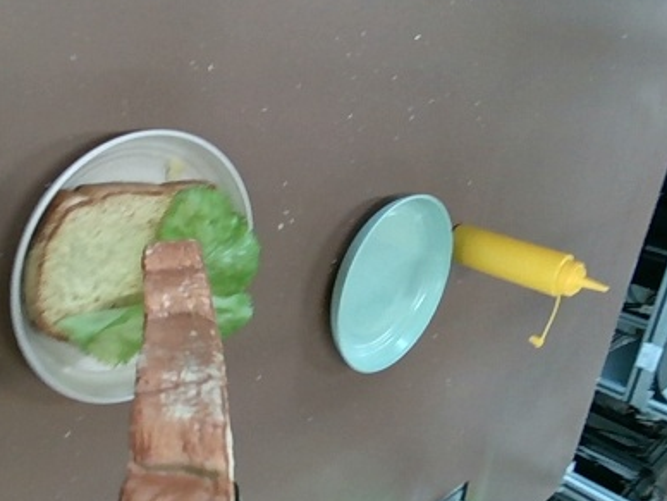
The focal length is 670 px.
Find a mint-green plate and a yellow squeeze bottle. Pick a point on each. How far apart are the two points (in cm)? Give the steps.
Mint-green plate: at (389, 283), depth ~ 72.7 cm
Yellow squeeze bottle: at (514, 262), depth ~ 74.4 cm
Offset in the image plane ~ 14.7 cm
Depth offset = 74.4 - 72.7 = 1.7 cm
Straight-line distance = sqrt(offset in the image plane**2 + depth offset**2) = sqrt(14.7**2 + 1.7**2) = 14.8 cm
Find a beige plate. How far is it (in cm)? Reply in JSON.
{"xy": [45, 362], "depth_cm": 44.3}
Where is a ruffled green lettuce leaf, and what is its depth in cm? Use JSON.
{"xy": [215, 243], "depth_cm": 49.1}
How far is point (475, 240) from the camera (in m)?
0.78
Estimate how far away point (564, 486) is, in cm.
166.9
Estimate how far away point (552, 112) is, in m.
0.89
